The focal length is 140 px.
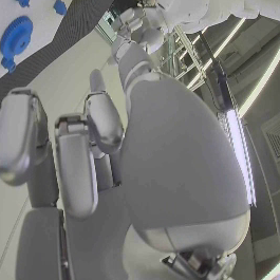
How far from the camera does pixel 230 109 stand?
0.617 meters

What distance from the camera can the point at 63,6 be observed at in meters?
0.194

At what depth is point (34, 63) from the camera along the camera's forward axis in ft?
0.994

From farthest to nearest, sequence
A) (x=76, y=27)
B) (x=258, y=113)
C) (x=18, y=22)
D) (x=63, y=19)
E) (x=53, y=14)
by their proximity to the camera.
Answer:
(x=258, y=113) > (x=76, y=27) > (x=63, y=19) > (x=53, y=14) > (x=18, y=22)

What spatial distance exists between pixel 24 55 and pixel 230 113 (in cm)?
79.2

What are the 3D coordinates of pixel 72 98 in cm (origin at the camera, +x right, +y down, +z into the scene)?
(-58.2, -26.4, 112.8)

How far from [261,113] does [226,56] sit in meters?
1.720

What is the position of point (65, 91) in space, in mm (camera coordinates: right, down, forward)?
(-625, -306, 1082)

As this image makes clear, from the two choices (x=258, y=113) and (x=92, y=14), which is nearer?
(x=92, y=14)

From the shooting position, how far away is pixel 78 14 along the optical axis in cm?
33.2

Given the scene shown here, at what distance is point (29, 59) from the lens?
10.20 inches

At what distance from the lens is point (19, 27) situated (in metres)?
0.131

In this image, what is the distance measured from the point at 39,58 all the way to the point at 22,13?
0.716ft

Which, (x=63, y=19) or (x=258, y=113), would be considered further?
(x=258, y=113)

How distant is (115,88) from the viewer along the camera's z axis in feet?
4.192

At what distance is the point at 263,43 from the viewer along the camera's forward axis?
2225 mm

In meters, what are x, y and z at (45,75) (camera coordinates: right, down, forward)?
(-0.751, -0.376, 0.941)

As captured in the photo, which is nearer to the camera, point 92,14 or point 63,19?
point 63,19

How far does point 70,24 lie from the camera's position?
33.6 centimetres

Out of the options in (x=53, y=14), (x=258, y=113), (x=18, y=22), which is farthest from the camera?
(x=258, y=113)

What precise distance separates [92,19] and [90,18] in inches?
1.89

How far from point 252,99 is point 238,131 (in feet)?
4.895

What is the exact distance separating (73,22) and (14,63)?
0.846ft
